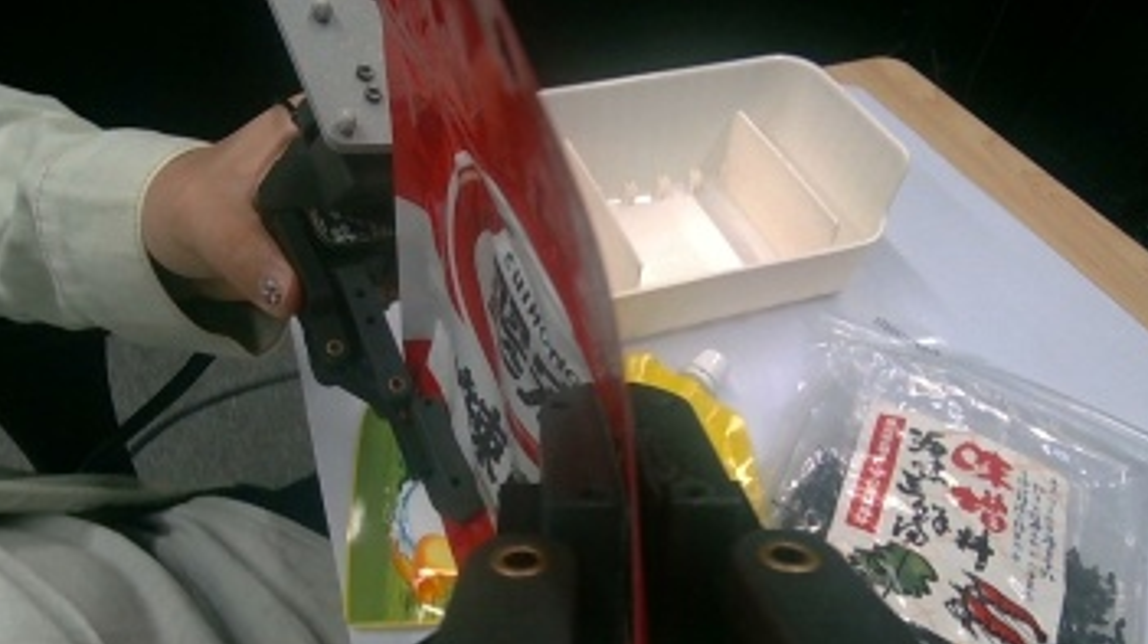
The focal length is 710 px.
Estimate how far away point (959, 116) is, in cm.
63.5
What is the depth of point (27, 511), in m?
0.357
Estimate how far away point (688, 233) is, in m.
0.489
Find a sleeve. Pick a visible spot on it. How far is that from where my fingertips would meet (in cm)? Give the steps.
Where the fingertips would meet: at (604, 430), depth ≈ 11.2 cm
Sleeve: at (1, 184), depth ≈ 29.0 cm
Forward = object depth - fingertip depth = 29.0 - 11.2 = 17.8 cm
Right of the fingertips ≈ -23.4 cm
Down from the fingertips ≈ -9.1 cm
Total distance = √(forward² + right² + down²) = √(17.8² + (-23.4)² + (-9.1)²) = 30.8 cm
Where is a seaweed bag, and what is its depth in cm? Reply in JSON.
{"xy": [986, 495], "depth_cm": 33.7}
